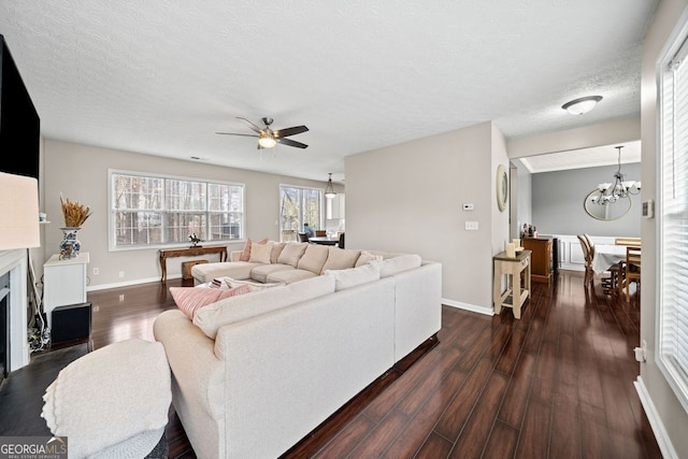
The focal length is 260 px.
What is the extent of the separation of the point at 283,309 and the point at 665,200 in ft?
7.18

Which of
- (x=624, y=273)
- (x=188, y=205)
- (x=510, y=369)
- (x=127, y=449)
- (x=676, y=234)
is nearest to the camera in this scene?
(x=127, y=449)

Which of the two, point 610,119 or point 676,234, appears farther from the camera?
point 610,119

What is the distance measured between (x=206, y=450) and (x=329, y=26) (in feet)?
8.12

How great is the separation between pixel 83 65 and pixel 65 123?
1928 millimetres

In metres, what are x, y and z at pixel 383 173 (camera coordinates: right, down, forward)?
(0.69, -0.99, 4.62)

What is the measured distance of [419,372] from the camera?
2.11 m

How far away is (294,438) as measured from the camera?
4.56 ft

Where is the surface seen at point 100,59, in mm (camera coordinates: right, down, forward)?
(-1954, -1363, 2098)

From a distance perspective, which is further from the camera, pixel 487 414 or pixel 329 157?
pixel 329 157

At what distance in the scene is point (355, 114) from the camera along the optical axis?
10.5 ft

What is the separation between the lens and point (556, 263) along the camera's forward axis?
5953 mm

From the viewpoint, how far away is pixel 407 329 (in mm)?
2293

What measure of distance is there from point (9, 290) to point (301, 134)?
3.37m

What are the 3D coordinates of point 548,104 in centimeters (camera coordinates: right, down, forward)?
(229, -139, 292)

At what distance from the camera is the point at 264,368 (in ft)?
4.07

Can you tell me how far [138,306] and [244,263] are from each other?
4.95 ft

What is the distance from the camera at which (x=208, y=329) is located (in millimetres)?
1214

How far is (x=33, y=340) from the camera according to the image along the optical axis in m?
2.55

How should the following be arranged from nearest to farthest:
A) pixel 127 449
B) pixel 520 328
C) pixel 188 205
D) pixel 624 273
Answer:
1. pixel 127 449
2. pixel 520 328
3. pixel 624 273
4. pixel 188 205

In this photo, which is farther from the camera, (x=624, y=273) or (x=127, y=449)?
(x=624, y=273)

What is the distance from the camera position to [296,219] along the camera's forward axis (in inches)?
310

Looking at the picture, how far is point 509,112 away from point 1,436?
15.8 feet
